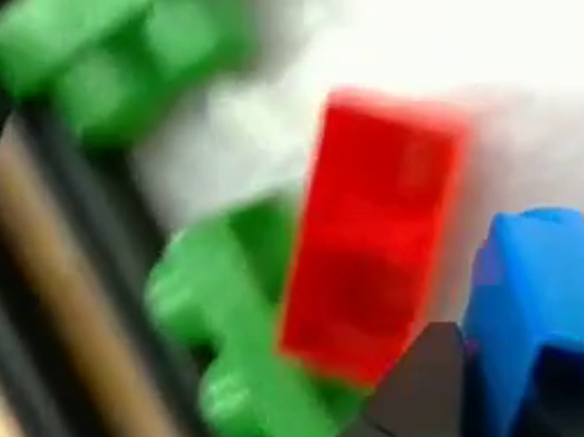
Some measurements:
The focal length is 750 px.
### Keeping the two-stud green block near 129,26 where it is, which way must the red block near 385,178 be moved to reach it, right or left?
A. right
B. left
B. left

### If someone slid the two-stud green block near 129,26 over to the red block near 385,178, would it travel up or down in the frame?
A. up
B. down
B. down

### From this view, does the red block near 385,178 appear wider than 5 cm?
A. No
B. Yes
A. No

